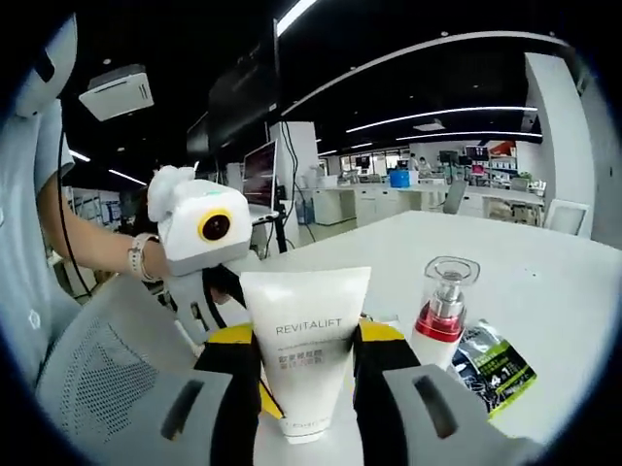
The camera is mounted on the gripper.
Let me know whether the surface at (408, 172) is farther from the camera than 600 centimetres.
no
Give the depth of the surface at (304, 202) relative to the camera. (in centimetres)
Somewhere near 431.2 centimetres.
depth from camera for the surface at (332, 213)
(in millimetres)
3900 millimetres or so.
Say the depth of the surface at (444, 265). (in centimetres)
Roughly 11.5 centimetres.
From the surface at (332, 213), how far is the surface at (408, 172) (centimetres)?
About 169.9 centimetres.
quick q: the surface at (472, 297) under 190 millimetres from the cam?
no
